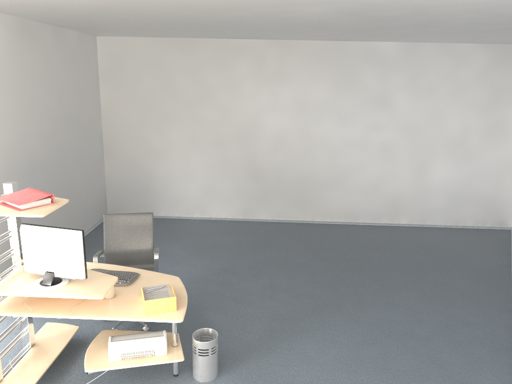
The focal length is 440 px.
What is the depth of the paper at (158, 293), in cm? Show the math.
Edges: (143, 294), (171, 290)
Real size ≈ 21.4 cm
Size in pixels = sqrt((171 - 143)^2 + (294 - 290)^2) = 28 px
Depth = focal length * real size / size in pixels = 440 * 21.4 / 28 = 336.3 cm
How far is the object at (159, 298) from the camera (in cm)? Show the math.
Edges: (142, 298), (176, 298)
Real size ≈ 25.1 cm
Size in pixels = 176 - 142 = 34 px
Depth = focal length * real size / size in pixels = 440 * 25.1 / 34 = 324.8 cm
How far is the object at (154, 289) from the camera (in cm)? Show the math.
Edges: (146, 291), (164, 285)
Real size ≈ 15.0 cm
Size in pixels = sqrt((164 - 146)^2 + (291 - 285)^2) = 19 px
Depth = focal length * real size / size in pixels = 440 * 15.0 / 19 = 347.4 cm
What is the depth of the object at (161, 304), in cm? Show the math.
Edges: (143, 306), (176, 304)
Real size ≈ 24.8 cm
Size in pixels = sqrt((176 - 143)^2 + (306 - 304)^2) = 33 px
Depth = focal length * real size / size in pixels = 440 * 24.8 / 33 = 330.7 cm
